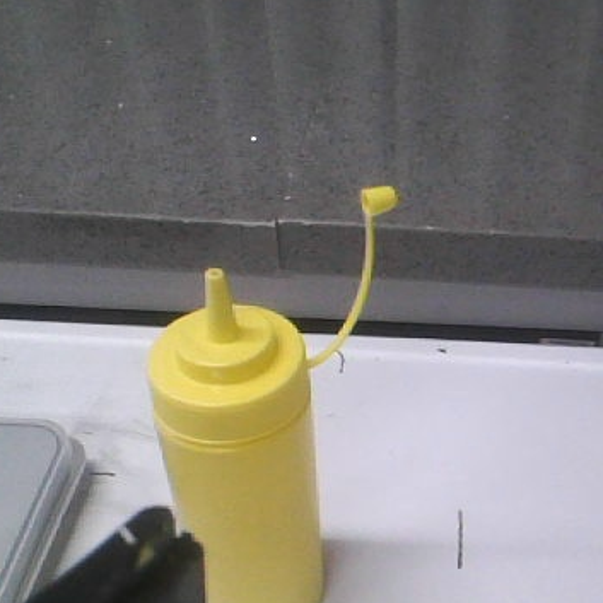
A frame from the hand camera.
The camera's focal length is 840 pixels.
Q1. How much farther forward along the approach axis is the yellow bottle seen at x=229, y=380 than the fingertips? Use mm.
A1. about 182 millimetres

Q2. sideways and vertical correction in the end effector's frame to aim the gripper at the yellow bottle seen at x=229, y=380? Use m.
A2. left: 0.069 metres / down: 0.054 metres

